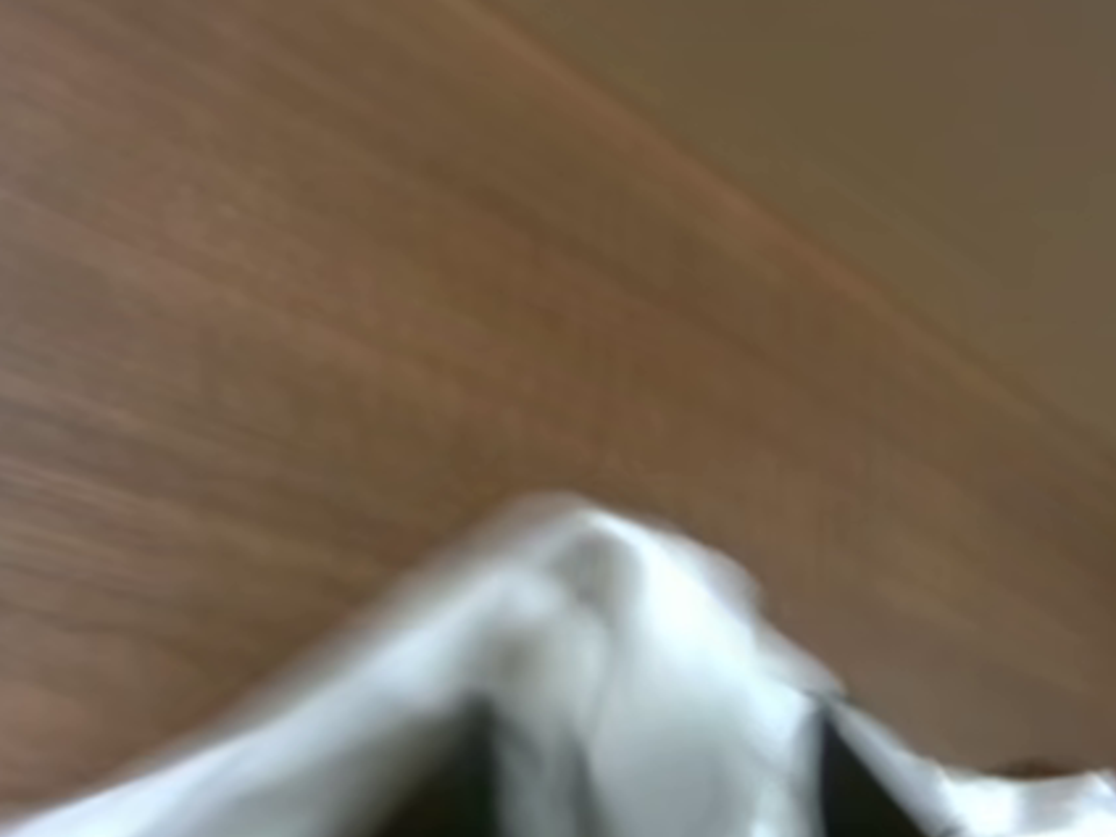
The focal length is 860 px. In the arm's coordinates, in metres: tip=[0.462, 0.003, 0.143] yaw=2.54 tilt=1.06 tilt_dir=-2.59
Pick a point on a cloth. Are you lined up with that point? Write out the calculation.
Cloth: pixel (301, 761)
Spot straight below the gripper: (287, 795)
Gap right in the picture ~ 0.002 m
Gap up in the picture ~ 0.008 m
Picture right, in the arm's axes = (cos(yaw), sin(yaw)) = (cos(2.54), sin(2.54)) = (-0.824, 0.566)
Picture up, in the arm's axes = (-sin(yaw), cos(yaw)) = (-0.566, -0.824)
Move = gap right * picture right + gap up * picture up = 0.002 * (-0.824, 0.566) + 0.008 * (-0.566, -0.824) = (-0.006, -0.005) m
New position = tip + move = (0.462, 0.003) + (-0.006, -0.005) = (0.456, -0.002) m
Length of the move = sqrt((-0.006)**2 + (-0.005)**2) = 0.008 m
Lined up (within 0.02 m)? 0.008 < 0.02, so yes
